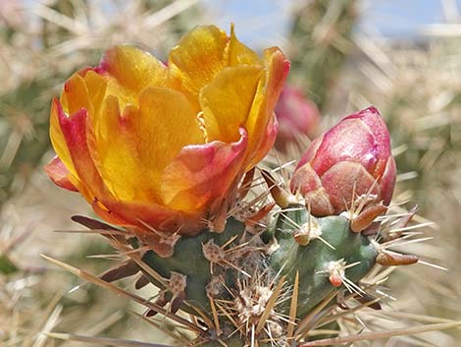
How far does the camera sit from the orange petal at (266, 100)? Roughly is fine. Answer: Approx. 27 centimeters
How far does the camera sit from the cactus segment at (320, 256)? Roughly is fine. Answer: Approx. 29 centimeters
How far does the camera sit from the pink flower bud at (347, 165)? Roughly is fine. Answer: Approx. 29 centimeters
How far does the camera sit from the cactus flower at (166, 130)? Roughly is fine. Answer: Approx. 26 centimeters
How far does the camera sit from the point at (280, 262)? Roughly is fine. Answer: Approx. 29 centimeters
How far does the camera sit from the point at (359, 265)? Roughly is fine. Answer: Approx. 29 centimeters
